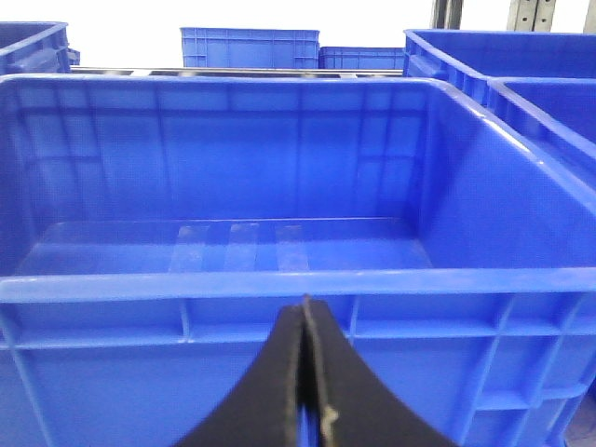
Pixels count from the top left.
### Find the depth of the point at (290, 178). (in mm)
approx. 501 mm

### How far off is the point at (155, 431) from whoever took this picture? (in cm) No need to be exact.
approx. 23 cm

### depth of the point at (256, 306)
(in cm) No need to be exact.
approx. 19 cm

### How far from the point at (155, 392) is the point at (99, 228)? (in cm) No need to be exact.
approx. 33 cm

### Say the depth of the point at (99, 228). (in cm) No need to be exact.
approx. 50 cm

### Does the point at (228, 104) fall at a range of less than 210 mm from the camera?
no

